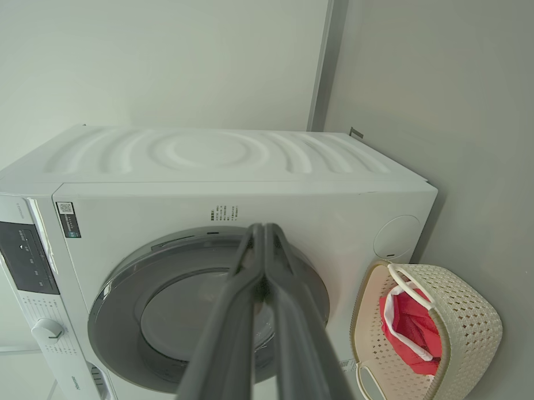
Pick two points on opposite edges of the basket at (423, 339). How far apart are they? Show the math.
Actual span ≈ 28.1 cm
Edges: (351, 334), (497, 346)
Span in pixels = √((497 - 351)² + (346 - 334)²) = 146 px
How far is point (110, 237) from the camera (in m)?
0.442
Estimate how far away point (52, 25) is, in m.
0.788
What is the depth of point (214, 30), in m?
0.865
